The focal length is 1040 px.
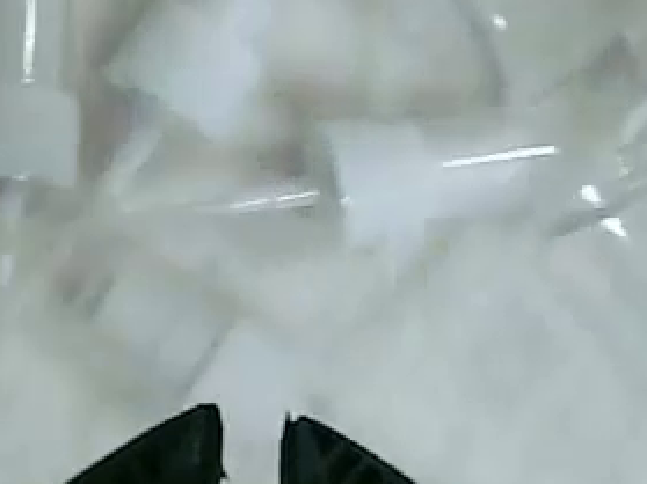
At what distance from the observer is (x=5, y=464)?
0.657 ft

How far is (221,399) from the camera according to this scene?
207 millimetres

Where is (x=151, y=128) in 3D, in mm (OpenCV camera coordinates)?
(-33, -22, 203)

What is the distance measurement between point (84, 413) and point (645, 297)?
0.118 metres

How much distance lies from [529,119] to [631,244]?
3.4cm

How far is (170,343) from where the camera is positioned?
206 millimetres

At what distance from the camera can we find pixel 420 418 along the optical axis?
0.213 metres

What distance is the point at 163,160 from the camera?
0.205m

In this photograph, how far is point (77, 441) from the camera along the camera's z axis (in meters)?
0.201

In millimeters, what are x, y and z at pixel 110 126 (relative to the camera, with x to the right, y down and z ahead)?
(-41, -22, 205)

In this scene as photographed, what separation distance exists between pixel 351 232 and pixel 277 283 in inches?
0.78

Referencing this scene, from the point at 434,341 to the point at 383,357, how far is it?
0.011 m

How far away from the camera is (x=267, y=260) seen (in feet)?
0.686

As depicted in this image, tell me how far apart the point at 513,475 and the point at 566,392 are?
21 millimetres

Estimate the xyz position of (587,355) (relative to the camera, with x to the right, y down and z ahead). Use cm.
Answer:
(5.5, 2.4, 21.8)

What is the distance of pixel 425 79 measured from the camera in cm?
21.6

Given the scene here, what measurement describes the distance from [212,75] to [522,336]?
8.2cm

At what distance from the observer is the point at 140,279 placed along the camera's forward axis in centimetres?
20.5
